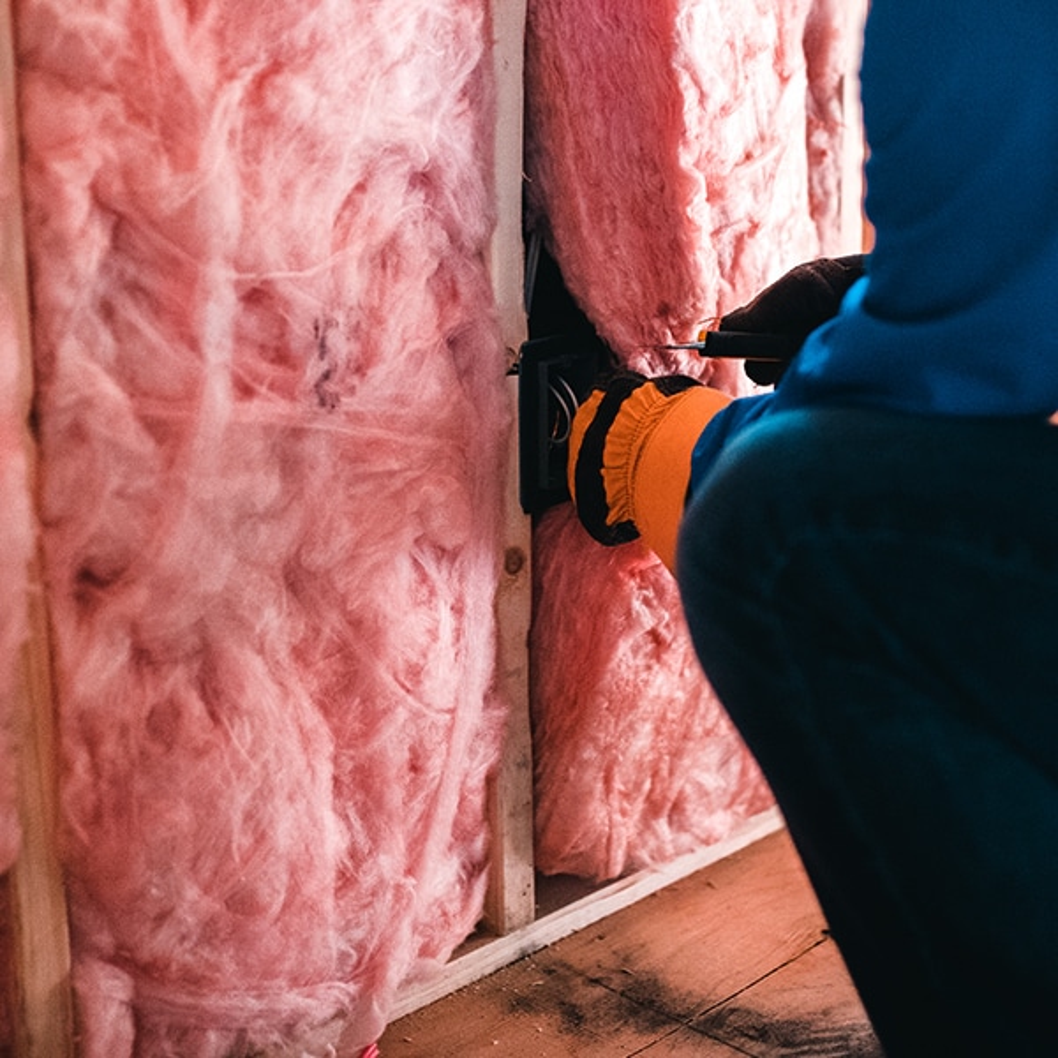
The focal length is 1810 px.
Input: What's the range from the camera to the black glove @ <794, 307>? No need to be exact.
Output: 5 feet or so.
